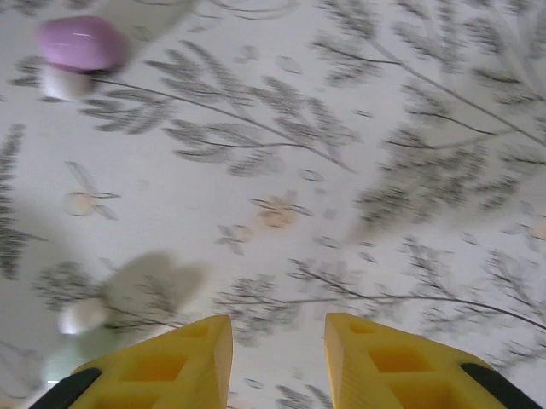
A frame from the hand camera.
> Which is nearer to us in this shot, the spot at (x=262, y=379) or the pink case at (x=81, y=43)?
Pretty sure it's the pink case at (x=81, y=43).
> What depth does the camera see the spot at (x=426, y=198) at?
Depth: 11.5 centimetres.
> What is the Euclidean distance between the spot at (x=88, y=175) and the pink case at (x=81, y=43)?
That's roughly 3.9 centimetres.
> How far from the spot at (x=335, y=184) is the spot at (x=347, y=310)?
Estimated: 4.4 centimetres.
